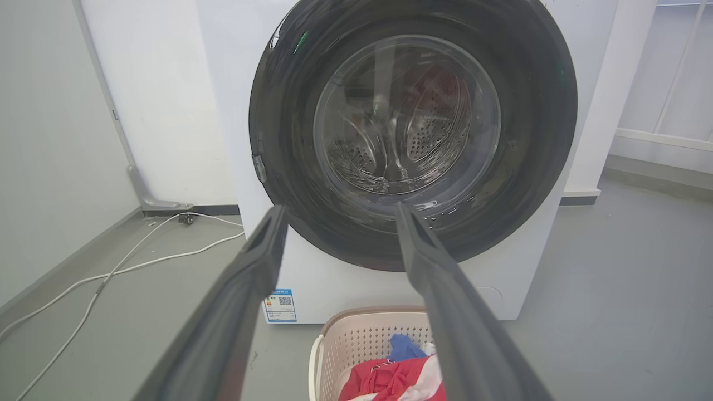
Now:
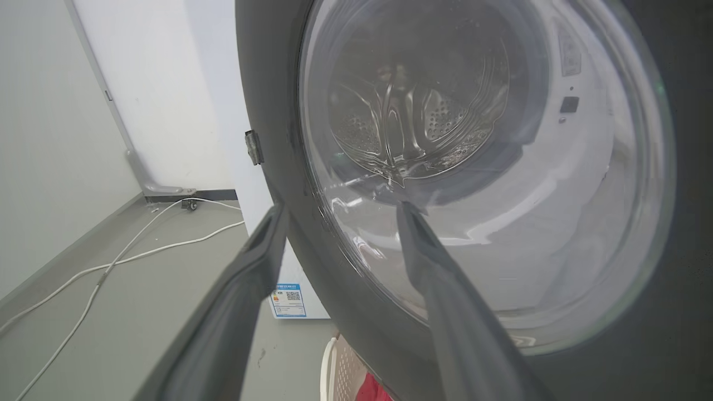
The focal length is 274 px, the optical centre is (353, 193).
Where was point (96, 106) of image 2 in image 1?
[103, 124]
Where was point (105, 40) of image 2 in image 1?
[116, 64]
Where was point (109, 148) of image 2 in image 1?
[112, 164]
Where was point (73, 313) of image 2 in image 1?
[72, 320]
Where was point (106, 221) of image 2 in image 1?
[105, 233]
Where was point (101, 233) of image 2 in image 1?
[98, 245]
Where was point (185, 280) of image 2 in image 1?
[181, 289]
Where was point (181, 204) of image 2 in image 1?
[178, 218]
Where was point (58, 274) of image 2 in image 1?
[56, 283]
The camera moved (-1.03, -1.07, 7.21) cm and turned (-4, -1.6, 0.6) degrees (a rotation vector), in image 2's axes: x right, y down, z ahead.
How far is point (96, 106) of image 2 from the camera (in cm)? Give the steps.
Match in image 1: (103, 124)
Lens distortion: too large to triangulate
Estimated depth ≈ 91.0 cm
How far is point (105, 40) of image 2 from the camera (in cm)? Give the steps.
Match in image 1: (116, 64)
Lens distortion: too large to triangulate
Estimated depth ≈ 86.4 cm
